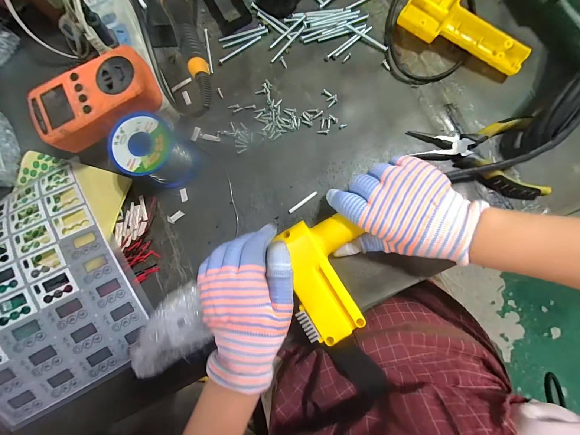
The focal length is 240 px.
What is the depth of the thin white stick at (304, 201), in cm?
29.3
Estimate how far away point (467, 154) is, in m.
0.269
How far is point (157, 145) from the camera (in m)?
0.248
